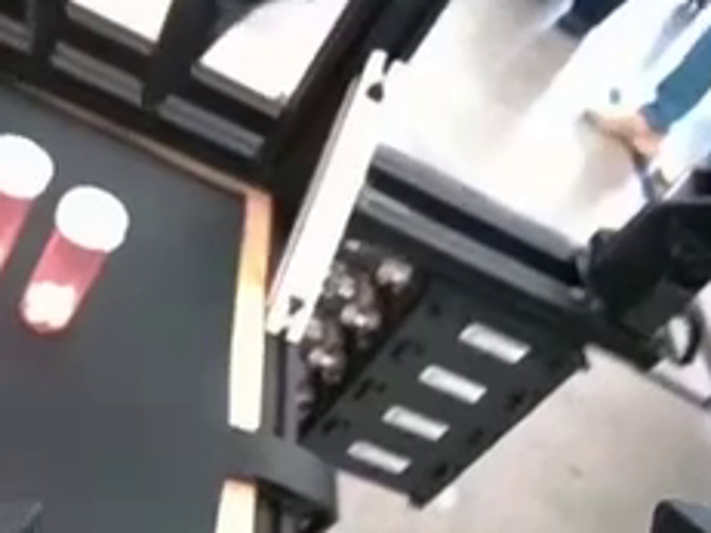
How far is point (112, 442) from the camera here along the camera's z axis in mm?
390

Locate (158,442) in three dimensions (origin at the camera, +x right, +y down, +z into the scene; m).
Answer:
(-0.082, 0.073, 0.404)

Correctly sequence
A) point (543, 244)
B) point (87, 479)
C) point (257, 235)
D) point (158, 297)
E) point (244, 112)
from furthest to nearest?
point (543, 244)
point (244, 112)
point (257, 235)
point (158, 297)
point (87, 479)

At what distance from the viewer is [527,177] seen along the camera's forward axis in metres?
2.814

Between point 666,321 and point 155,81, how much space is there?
0.386 metres

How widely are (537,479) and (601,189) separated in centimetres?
133.6

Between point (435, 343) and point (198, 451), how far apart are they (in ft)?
0.832

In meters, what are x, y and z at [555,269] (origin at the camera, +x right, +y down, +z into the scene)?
(0.126, 0.004, 0.659)

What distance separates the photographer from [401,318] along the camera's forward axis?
0.627 m

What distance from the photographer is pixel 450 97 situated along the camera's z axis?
289.1 cm

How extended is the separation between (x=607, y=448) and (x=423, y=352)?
1.598 meters

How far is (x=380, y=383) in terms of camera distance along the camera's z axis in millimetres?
660

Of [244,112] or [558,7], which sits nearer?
[244,112]

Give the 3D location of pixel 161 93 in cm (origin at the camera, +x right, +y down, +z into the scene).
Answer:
(-7.6, -6.6, 38.9)

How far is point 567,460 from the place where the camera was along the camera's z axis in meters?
2.022

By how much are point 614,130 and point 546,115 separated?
0.330 meters

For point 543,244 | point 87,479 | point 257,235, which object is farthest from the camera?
point 543,244

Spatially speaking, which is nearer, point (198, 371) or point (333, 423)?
point (198, 371)

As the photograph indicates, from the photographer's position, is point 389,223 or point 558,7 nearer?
point 389,223

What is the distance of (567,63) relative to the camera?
364.4 cm

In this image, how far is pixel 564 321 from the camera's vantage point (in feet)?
2.066

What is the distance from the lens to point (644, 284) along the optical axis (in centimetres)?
63.1

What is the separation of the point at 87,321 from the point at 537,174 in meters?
2.516
